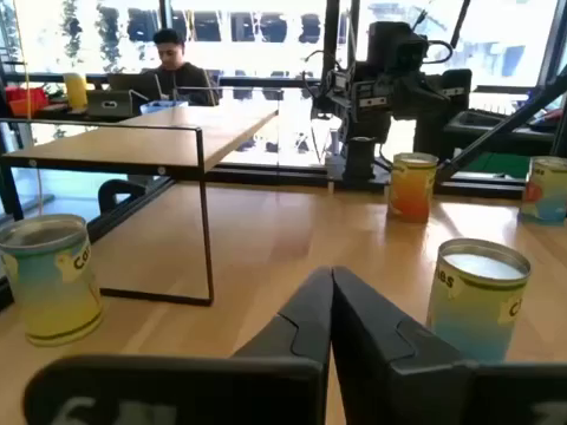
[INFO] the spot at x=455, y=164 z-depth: 71 centimeters.
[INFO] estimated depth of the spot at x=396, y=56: 55 centimeters.
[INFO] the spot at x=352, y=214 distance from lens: 63 centimeters.
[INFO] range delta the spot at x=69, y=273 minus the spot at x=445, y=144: -75 centimeters.
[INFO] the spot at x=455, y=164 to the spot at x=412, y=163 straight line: 20 centimeters.
